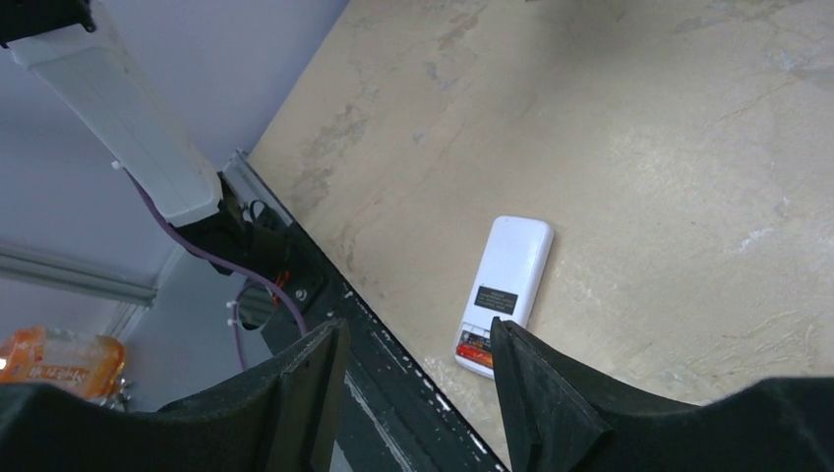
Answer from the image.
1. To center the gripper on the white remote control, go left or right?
right
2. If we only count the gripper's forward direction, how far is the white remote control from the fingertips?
4.8 inches
